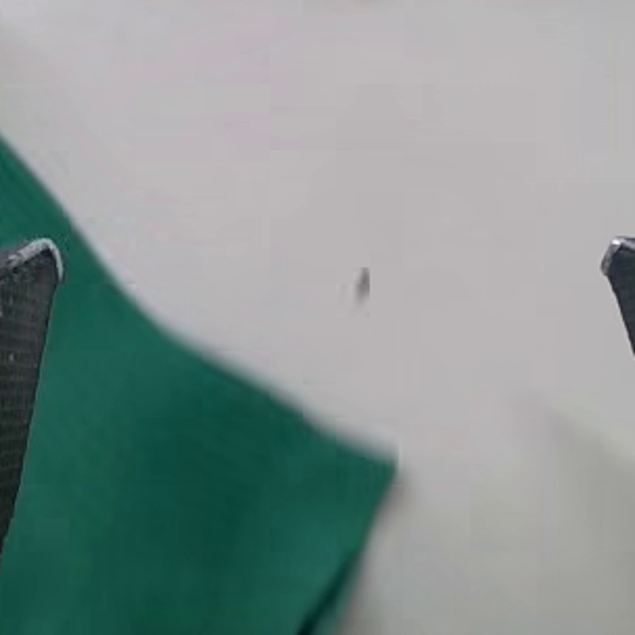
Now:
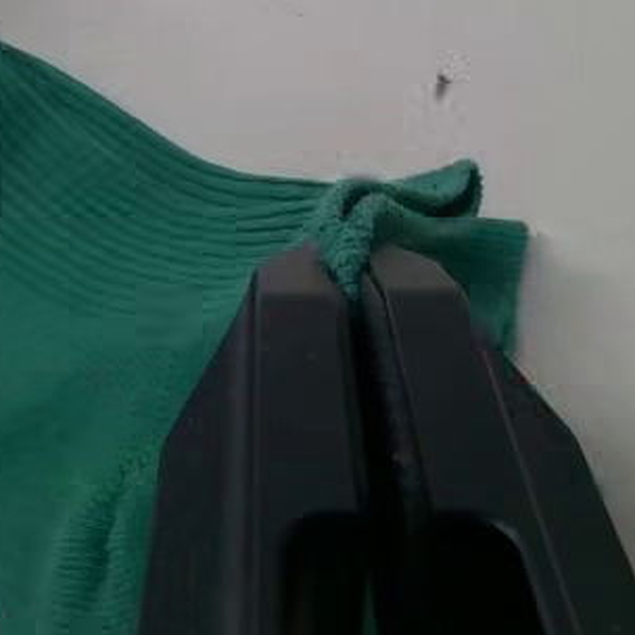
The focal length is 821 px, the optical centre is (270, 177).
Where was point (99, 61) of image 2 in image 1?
[54, 153]
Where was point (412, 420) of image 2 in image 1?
out of view
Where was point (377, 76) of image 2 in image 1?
[307, 267]
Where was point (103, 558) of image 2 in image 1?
out of view
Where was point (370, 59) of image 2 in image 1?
[306, 247]
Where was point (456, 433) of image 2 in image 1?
on the gripper
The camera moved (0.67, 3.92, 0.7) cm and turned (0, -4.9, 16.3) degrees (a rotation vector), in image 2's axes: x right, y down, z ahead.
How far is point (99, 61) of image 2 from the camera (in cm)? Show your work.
Match in image 1: (54, 153)
Lens distortion: small
Corrected for the turn = (54, 153) rotated by (0, 4.9, -16.3) degrees = (129, 204)
Disparity in y = 204 − 61 = 143 px
Pixels from centre = 204 − 177 = 27 px
Depth = (focal length × move down − pixels from centre × move ahead) / disparity = (821 × 3.92 − 27 × 0.7) / 143 = (3218.32 − 18.9) / 143 = 3199.42 / 143 = 22.4 cm
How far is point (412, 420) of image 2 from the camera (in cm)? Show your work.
Match in image 1: out of view, so can't triangulate
Estimated depth ≈ 6.3 cm
